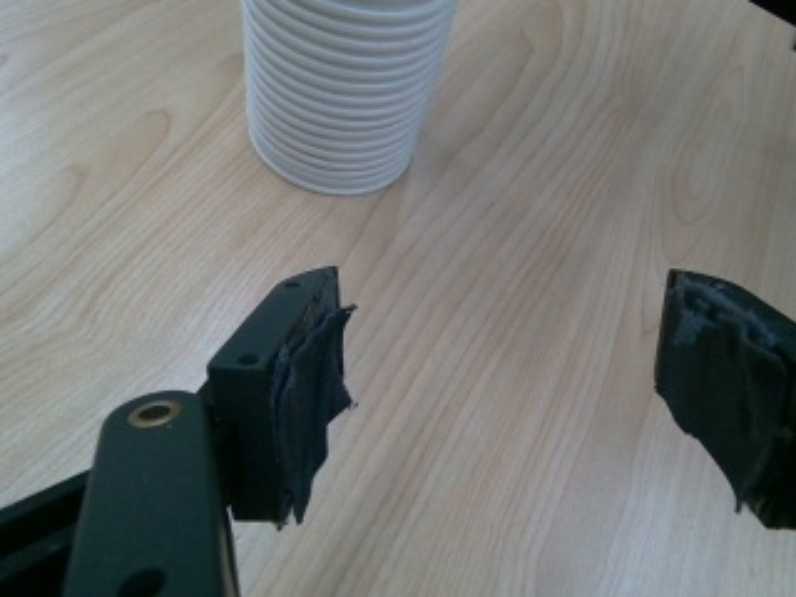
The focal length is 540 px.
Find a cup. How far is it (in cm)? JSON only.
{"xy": [344, 55], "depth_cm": 16.9}
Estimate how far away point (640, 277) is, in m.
0.245
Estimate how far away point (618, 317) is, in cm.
23.0
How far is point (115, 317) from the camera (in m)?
0.177
